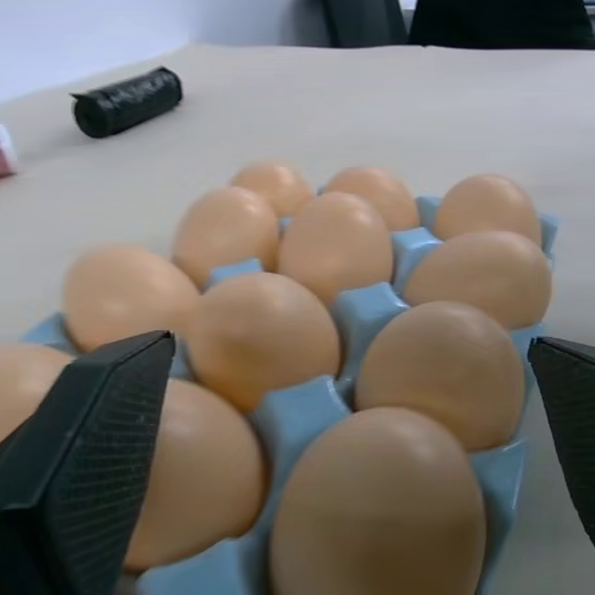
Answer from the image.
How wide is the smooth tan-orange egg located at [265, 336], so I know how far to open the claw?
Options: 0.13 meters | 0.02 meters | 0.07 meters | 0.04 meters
0.04 meters
